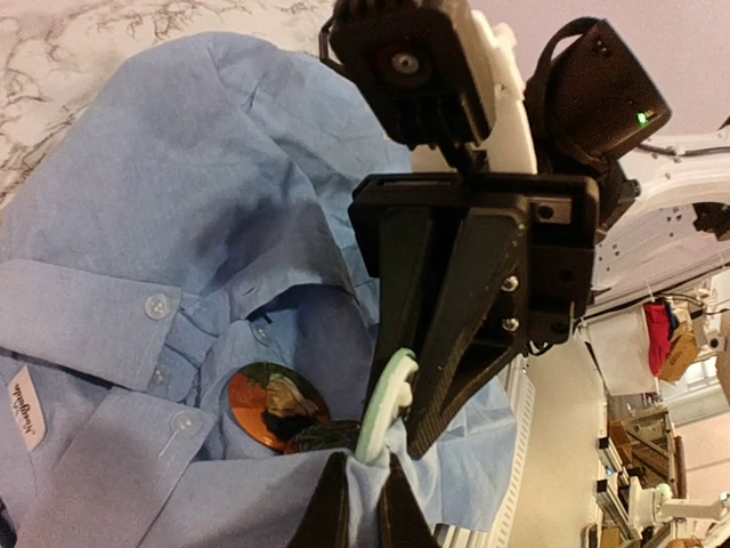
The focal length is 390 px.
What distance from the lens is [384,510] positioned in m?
0.066

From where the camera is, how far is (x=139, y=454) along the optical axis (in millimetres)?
111

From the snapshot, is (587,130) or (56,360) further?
(587,130)

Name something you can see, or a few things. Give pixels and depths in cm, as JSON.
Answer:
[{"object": "brooch", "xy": [386, 401], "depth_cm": 9.1}, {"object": "dark badge", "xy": [327, 436], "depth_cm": 11.9}, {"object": "orange badge", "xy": [265, 401], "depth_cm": 14.0}]

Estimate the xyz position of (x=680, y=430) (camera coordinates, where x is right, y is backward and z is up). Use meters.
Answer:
(2.785, -2.402, -1.418)

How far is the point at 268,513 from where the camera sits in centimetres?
9.0

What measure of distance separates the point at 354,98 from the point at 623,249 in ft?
1.274

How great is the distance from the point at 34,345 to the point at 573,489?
75.1 cm

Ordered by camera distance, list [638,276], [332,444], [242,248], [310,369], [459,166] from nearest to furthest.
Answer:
[332,444]
[459,166]
[310,369]
[242,248]
[638,276]

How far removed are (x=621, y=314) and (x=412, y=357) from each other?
0.868m

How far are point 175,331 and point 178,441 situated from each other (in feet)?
0.216

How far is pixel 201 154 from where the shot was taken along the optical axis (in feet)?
0.593

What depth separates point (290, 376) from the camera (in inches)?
6.23

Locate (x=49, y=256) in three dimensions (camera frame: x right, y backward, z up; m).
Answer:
(-0.145, -0.141, 0.006)

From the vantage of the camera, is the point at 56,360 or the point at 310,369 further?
the point at 310,369

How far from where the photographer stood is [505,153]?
138 millimetres

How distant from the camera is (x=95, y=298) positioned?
14.7 centimetres

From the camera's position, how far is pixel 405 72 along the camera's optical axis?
0.310ft
